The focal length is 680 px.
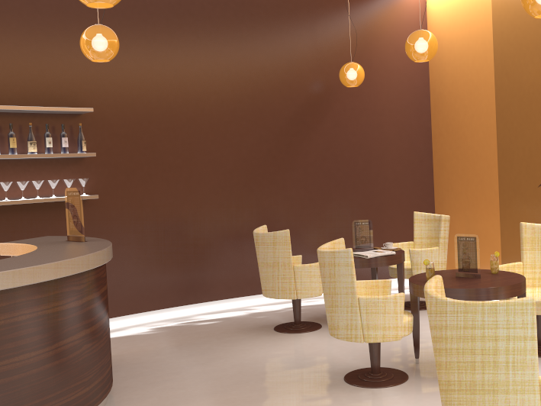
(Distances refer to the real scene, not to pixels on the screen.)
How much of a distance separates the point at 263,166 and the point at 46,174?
2470 mm

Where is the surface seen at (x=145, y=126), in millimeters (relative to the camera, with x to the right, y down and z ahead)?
(-1353, -833, 7437)

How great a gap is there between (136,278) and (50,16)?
282 cm

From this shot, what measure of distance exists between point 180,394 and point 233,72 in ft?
13.6

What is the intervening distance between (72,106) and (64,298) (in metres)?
3.28

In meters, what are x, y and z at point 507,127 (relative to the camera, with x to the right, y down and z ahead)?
(2.52, -0.81, 7.03)

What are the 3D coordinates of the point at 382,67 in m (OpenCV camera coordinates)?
(1.43, -1.72, 8.52)

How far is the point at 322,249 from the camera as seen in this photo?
16.0 feet

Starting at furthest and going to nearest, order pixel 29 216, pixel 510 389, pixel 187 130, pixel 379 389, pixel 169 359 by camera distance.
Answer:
pixel 187 130 > pixel 29 216 > pixel 169 359 > pixel 379 389 > pixel 510 389

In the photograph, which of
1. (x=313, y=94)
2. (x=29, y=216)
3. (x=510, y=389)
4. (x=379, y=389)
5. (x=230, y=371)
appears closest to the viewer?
(x=510, y=389)

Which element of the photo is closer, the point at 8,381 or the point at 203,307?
the point at 8,381

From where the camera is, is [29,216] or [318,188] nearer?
[29,216]

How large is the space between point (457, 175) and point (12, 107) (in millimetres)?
5001

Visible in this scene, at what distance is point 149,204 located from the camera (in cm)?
748

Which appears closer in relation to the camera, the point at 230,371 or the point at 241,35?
the point at 230,371

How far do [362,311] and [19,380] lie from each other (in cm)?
217

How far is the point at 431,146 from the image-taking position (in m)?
8.72

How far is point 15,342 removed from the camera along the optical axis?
3.88 meters

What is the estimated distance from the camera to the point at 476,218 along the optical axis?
777 centimetres

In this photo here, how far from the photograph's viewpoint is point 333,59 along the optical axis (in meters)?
8.33

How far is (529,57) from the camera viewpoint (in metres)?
6.59

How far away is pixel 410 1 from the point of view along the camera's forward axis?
338 inches

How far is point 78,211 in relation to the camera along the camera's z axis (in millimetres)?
5275
